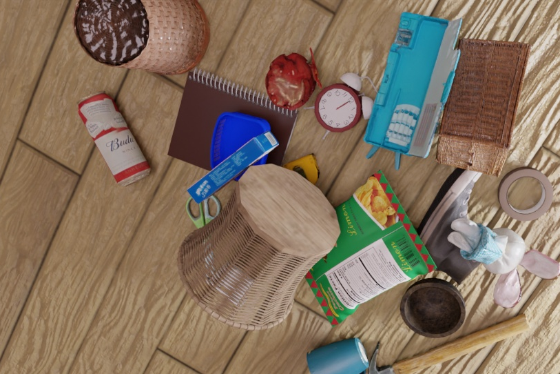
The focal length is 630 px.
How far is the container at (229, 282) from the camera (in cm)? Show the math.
Edge pixels: (212, 271), (247, 291)
Real size ≈ 7.8 cm
Size in the image = √((247 - 212)² + (291 - 271)²) = 40 px
Depth = focal length · real size / size in the image = 630 · 7.8 / 40 = 122.8 cm
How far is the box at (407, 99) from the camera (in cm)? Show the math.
Edge pixels: (441, 19), (395, 168)
Real size ≈ 25.6 cm
Size in the image = √((441 - 395)² + (168 - 19)²) = 156 px
Depth = focal length · real size / size in the image = 630 · 25.6 / 156 = 103.4 cm
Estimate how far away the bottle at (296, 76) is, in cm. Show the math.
Edge pixels: (293, 52), (293, 110)
Real size ≈ 9.8 cm
Size in the image = 110 - 52 = 58 px
Depth = focal length · real size / size in the image = 630 · 9.8 / 58 = 106.4 cm
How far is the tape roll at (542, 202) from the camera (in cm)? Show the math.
Edge pixels: (497, 193), (553, 193)
Real size ≈ 9.9 cm
Size in the image = 553 - 497 = 56 px
Depth = focal length · real size / size in the image = 630 · 9.9 / 56 = 111.4 cm
